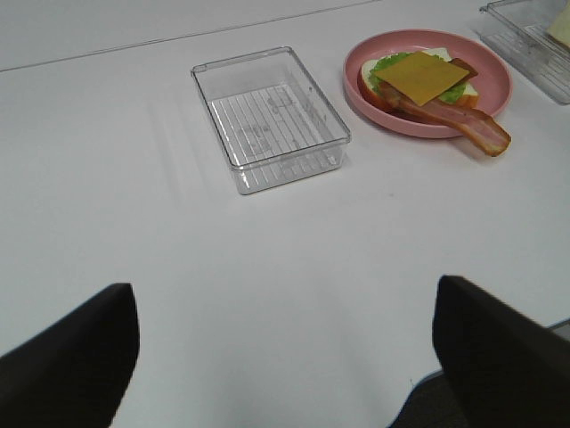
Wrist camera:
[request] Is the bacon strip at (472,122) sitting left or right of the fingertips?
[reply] right
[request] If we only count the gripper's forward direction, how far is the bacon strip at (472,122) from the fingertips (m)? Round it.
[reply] 0.38
